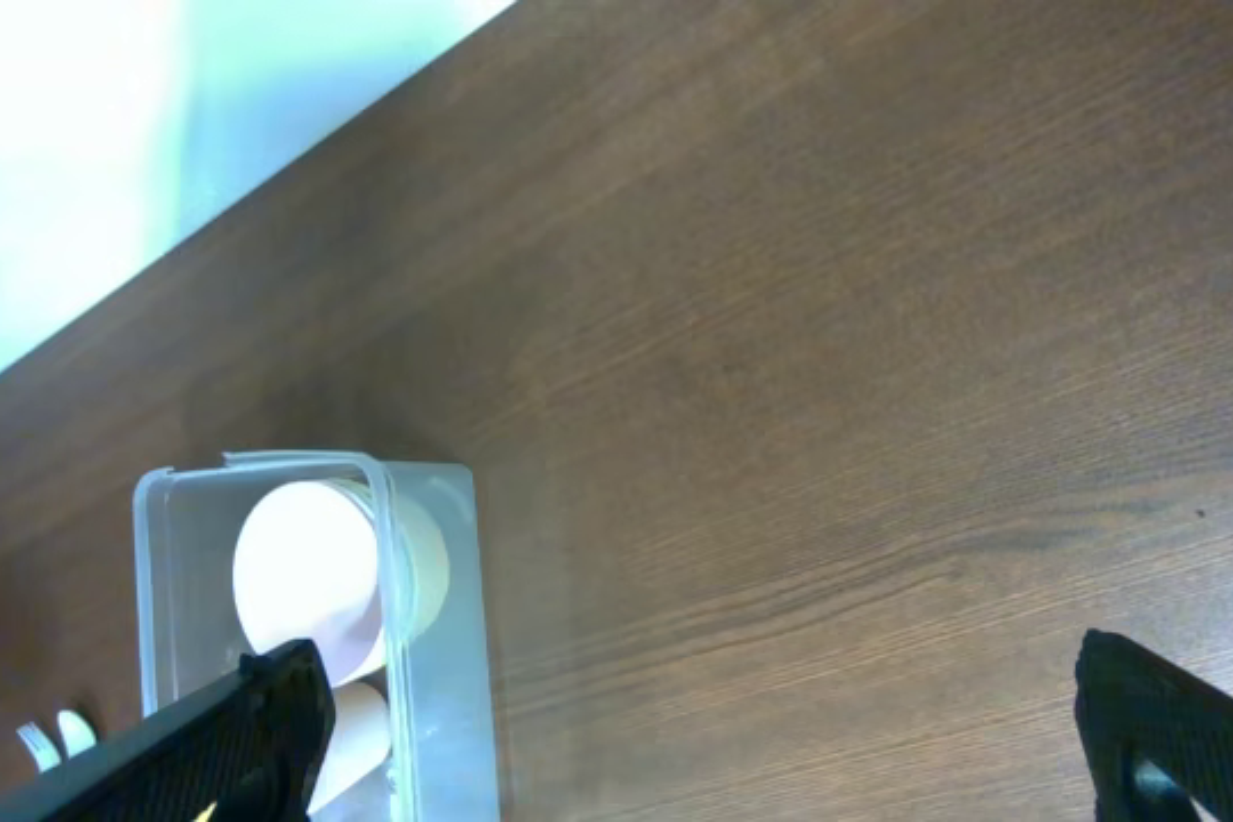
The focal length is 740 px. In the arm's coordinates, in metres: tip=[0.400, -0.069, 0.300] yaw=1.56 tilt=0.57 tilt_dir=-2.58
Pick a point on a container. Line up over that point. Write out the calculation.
Container: at (434, 784)
Spot straight below the gripper: (884, 500)
Error right in the picture ≈ -0.238 m
Error up in the picture ≈ -0.161 m
Picture right, in the arm's axes = (cos(yaw), sin(yaw)) = (cos(1.56), sin(1.56)) = (0.011, 1.000)
Picture up, in the arm's axes = (-sin(yaw), cos(yaw)) = (-1.000, 0.011)
Move = error right · picture right + error up · picture up = -0.238 · (0.011, 1.000) + (-0.161) · (-1.000, 0.011) = (0.158, -0.240) m
Goal = tip + move = (0.400, -0.069) + (0.158, -0.240) = (0.558, -0.309) m
Distance to move = √(0.158² + (-0.240)²) = 0.287 m
Lined up to begin with (within 0.02 m)? 0.287 ≥ 0.02, so no
